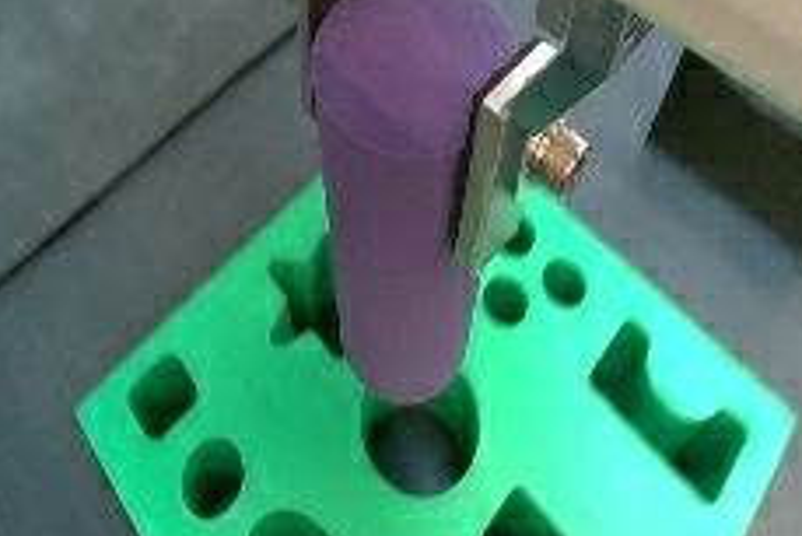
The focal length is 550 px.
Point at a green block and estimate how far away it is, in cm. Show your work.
Pixel: (618, 464)
Opposite edges: (96, 450), (782, 450)
Span in the image = 782 - 96 = 686 px
Real span ≈ 29.7 cm
Distance = focal length * real span / span in the image = 550 * 29.7 / 686 = 23.8 cm
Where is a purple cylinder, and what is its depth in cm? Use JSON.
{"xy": [401, 61], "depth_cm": 12.5}
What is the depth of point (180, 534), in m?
0.222
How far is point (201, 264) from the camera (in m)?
0.338
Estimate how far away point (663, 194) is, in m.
0.358
